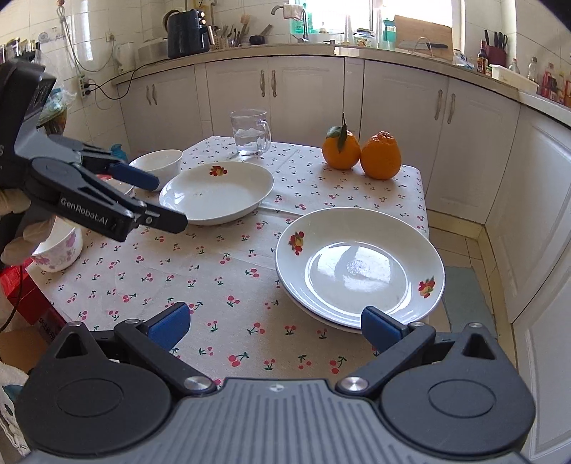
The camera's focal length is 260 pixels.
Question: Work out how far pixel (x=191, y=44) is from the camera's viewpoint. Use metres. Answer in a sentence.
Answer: The distance from the camera to pixel (x=191, y=44) is 1.152 m.

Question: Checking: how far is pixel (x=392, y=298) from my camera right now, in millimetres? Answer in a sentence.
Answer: The estimated depth of pixel (x=392, y=298) from the camera is 256 mm.

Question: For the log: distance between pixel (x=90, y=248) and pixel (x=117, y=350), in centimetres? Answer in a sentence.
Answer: The actual distance between pixel (x=90, y=248) and pixel (x=117, y=350) is close to 35.4 cm.

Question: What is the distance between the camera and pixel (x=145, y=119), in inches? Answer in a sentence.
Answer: The camera sees pixel (x=145, y=119) at a depth of 61.7 in.

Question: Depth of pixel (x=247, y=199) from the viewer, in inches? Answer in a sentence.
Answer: The depth of pixel (x=247, y=199) is 16.8 in.

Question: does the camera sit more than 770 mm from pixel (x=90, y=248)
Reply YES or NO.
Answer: NO

